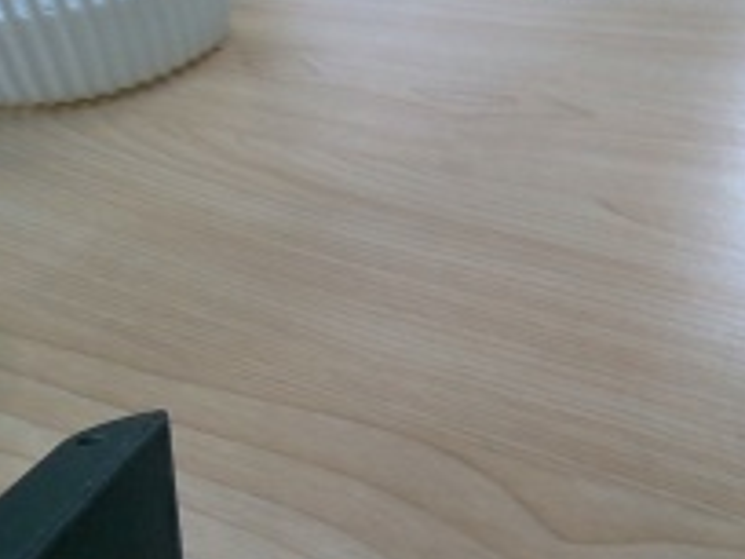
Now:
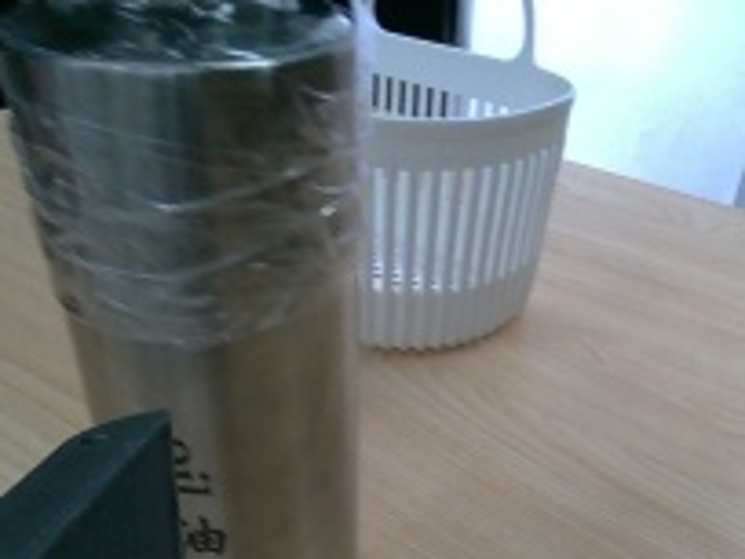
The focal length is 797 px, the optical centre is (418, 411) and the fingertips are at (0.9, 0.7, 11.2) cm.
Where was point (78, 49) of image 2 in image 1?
out of view
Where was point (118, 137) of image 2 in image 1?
out of view
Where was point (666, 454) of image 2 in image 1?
[383, 148]
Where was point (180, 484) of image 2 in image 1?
out of view
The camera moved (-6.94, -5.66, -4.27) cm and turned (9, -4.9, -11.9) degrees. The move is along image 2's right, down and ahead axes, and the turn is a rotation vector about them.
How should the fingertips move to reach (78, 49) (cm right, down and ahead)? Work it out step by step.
In image 1: out of view, so can't triangulate
Depth by eye ≈ 10.7 cm
Right of the camera = (x − centre x) × depth ÷ focal length = (78 − 418) × 10.7 ÷ 797 = -4.6 cm
Down from the camera = (y − centre y) × depth ÷ focal length = (49 − 411) × 10.7 ÷ 797 = -4.9 cm
From the fingertips = (right, down, depth) − fingertips = (-4.6, -4.9, 10.7) − (0.9, 0.7, 11.2) = (-5.5, -5.6, -0.5) cm
Between the fingers? no
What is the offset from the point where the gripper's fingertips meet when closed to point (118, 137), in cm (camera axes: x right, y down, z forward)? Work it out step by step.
In image 1: out of view, so can't triangulate
Depth by eye ≈ 10.8 cm
Right of the camera = (x − centre x) × depth ÷ focal length = (118 − 418) × 10.8 ÷ 797 = -4.1 cm
Down from the camera = (y − centre y) × depth ÷ focal length = (137 − 411) × 10.8 ÷ 797 = -3.7 cm
From the fingertips = (right, down, depth) − fingertips = (-4.1, -3.7, 10.8) − (0.9, 0.7, 11.2) = (-5.0, -4.4, -0.4) cm
Between the fingers? no
